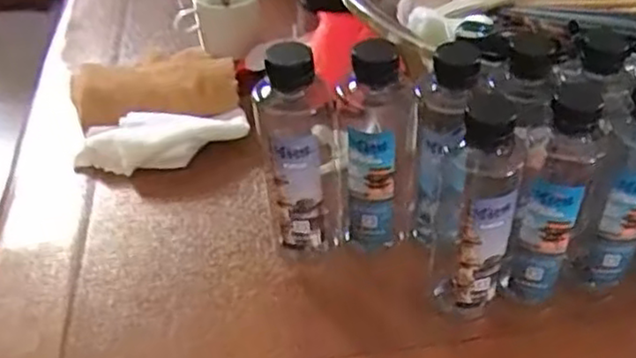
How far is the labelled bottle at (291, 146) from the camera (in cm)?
51.9
